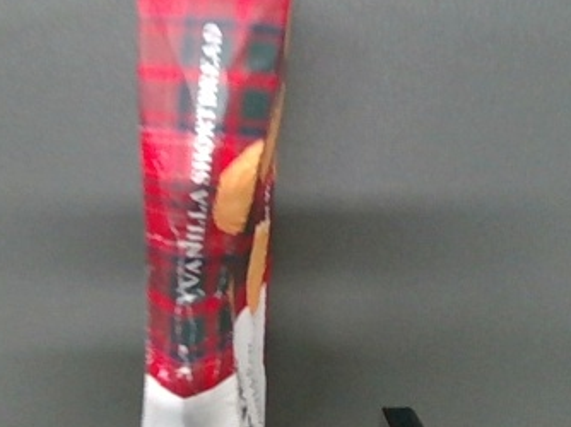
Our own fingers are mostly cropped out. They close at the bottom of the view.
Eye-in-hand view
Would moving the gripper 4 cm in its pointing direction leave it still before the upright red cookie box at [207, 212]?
no
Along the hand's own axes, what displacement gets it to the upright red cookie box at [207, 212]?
right: 0.6 cm, up: 4.7 cm, forward: 2.4 cm
